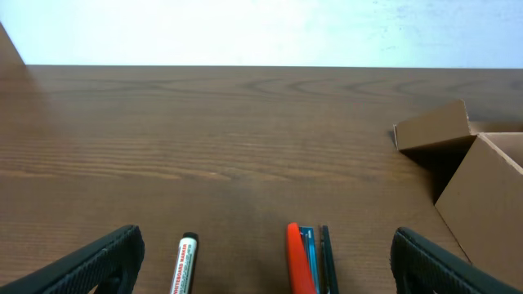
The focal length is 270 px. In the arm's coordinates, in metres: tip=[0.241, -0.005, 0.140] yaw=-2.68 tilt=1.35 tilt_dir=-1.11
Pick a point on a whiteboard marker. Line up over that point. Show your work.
Whiteboard marker: pixel (185, 260)
Spot straight below the gripper: below the picture
Error right in the picture ≈ -0.067 m
Error up in the picture ≈ 0.067 m
Picture right, in the arm's axes = (cos(yaw), sin(yaw)) = (cos(-2.68), sin(-2.68)) = (-0.895, -0.445)
Picture up, in the arm's axes = (-sin(yaw), cos(yaw)) = (0.445, -0.895)
Move = error right × picture right + error up × picture up = -0.067 × (-0.895, -0.445) + 0.067 × (0.445, -0.895) = (0.090, -0.030) m
Target = tip + move = (0.241, -0.005) + (0.090, -0.030) = (0.331, -0.035) m
Length of the move = √(0.090² + (-0.030)²) = 0.095 m
Already lined up (within 0.02 m)? 0.095 ≥ 0.02, so no
